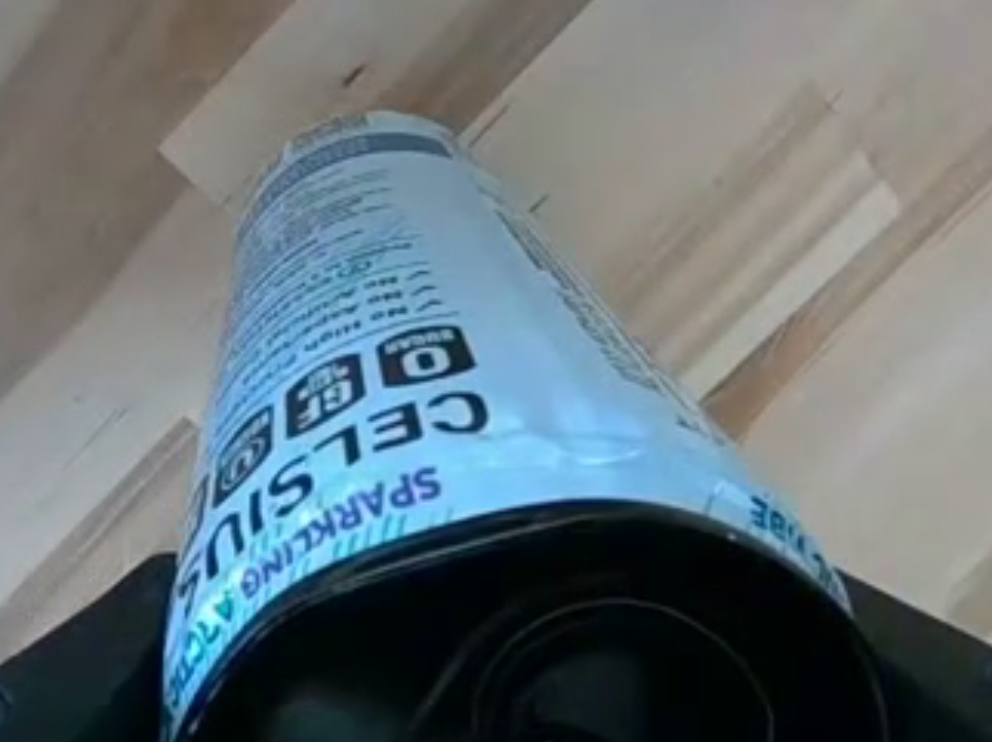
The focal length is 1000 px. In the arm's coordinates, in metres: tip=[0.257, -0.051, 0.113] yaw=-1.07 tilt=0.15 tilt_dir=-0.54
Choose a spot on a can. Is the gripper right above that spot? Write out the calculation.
Can: pixel (528, 734)
Where the gripper would land: (452, 603)
Gap right in the image ≈ -0.001 m
Gap up in the image ≈ 0.006 m (as if seen from straight overhead; perspective puts the point's pixel below the landing spot)
Image right, in the arm's axes = (cos(yaw), sin(yaw)) = (cos(-1.07), sin(-1.07)) = (0.480, -0.877)
Image up, in the arm's axes = (-sin(yaw), cos(yaw)) = (0.877, 0.480)
Move = gap right × image right + gap up × image up = -0.001 × (0.480, -0.877) + 0.006 × (0.877, 0.480) = (0.005, 0.004) m
New position = tip + move = (0.257, -0.051) + (0.005, 0.004) = (0.262, -0.047) m
Length of the move = √(0.005² + 0.004²) = 0.006 m
Lined up (within 0.02 m)? 0.006 < 0.02, so yes
